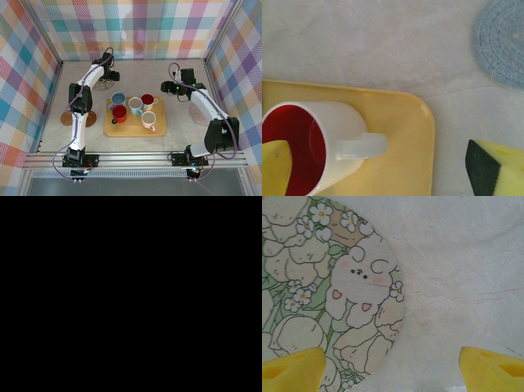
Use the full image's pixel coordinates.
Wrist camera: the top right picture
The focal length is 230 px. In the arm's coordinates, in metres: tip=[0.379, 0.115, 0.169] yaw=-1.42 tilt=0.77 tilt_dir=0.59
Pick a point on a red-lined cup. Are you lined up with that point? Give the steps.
Red-lined cup: pixel (315, 150)
Where the gripper would land if lowered straight down: (437, 131)
Error right in the picture ≈ -0.141 m
Error up in the picture ≈ -0.022 m
Picture right, in the arm's axes = (cos(yaw), sin(yaw)) = (cos(-1.42), sin(-1.42)) = (0.150, -0.989)
Picture up, in the arm's axes = (-sin(yaw), cos(yaw)) = (0.989, 0.150)
Move = error right × picture right + error up × picture up = -0.141 × (0.150, -0.989) + (-0.022) × (0.989, 0.150) = (-0.043, 0.136) m
New position = tip + move = (0.379, 0.115) + (-0.043, 0.136) = (0.336, 0.251) m
Distance to move = √((-0.043)² + 0.136²) = 0.143 m
Lined up (within 0.02 m)? 0.143 ≥ 0.02, so no
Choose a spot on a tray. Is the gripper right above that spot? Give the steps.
Tray: pixel (407, 164)
Where the gripper would land if lowered straight down: (437, 131)
Error right in the picture ≈ -0.032 m
Error up in the picture ≈ -0.033 m
Picture right, in the arm's axes = (cos(yaw), sin(yaw)) = (cos(-1.42), sin(-1.42)) = (0.150, -0.989)
Picture up, in the arm's axes = (-sin(yaw), cos(yaw)) = (0.989, 0.150)
Move = error right × picture right + error up × picture up = -0.032 × (0.150, -0.989) + (-0.033) × (0.989, 0.150) = (-0.037, 0.027) m
New position = tip + move = (0.379, 0.115) + (-0.037, 0.027) = (0.342, 0.142) m
Distance to move = √((-0.037)² + 0.027²) = 0.046 m
Lined up (within 0.02 m)? 0.046 ≥ 0.02, so no
